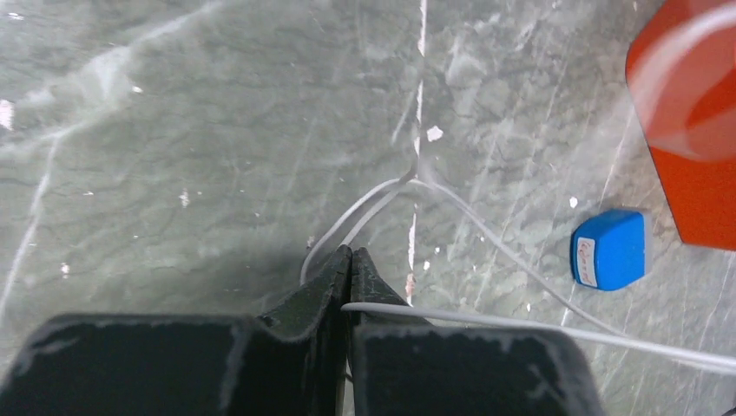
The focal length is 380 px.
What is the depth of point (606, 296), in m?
0.252
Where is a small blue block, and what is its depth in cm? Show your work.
Location: (609, 250)
Opposite edges: (611, 210), (611, 290)
Apparent size = 290 − 210 = 80 px
Real size ≈ 4.9 cm
Depth = focal length × real size / apparent size = 380 × 4.9 / 80 = 23.3 cm
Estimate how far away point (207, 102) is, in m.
0.122
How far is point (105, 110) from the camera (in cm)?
10.9
